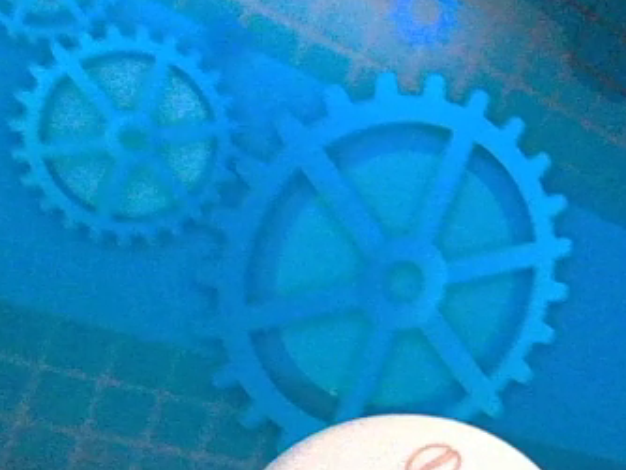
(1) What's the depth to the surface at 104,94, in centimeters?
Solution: Estimated at 42.7 cm.
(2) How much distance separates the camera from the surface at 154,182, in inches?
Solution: The surface at 154,182 sits about 17.5 in away.
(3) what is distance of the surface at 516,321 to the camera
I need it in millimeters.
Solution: It's 550 mm away.
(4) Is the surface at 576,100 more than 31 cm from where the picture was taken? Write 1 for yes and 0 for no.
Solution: 1
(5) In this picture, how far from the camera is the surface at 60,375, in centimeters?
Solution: That's 45.1 cm.
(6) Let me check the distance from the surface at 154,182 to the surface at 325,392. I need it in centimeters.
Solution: Approximately 18.5 cm.
